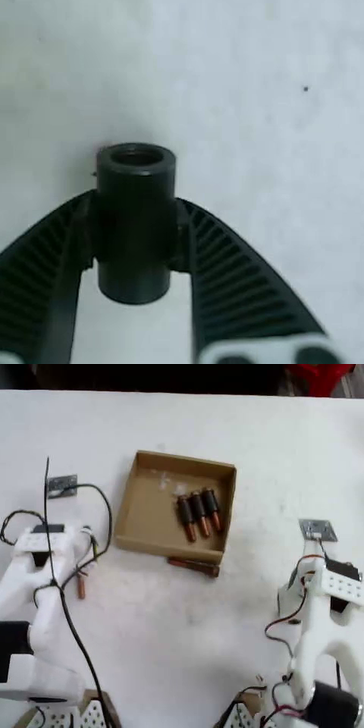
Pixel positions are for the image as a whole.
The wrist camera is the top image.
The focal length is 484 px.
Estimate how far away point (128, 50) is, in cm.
11.8
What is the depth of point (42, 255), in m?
0.103
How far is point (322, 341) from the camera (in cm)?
7.9
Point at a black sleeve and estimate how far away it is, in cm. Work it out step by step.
Position in the image: (134, 227)
Endpoints: (138, 142), (138, 304)
Apparent size = 304 - 142 = 162 px
True size ≈ 4.0 cm
Distance = focal length · true size / apparent size = 484 · 4.0 / 162 = 12.0 cm
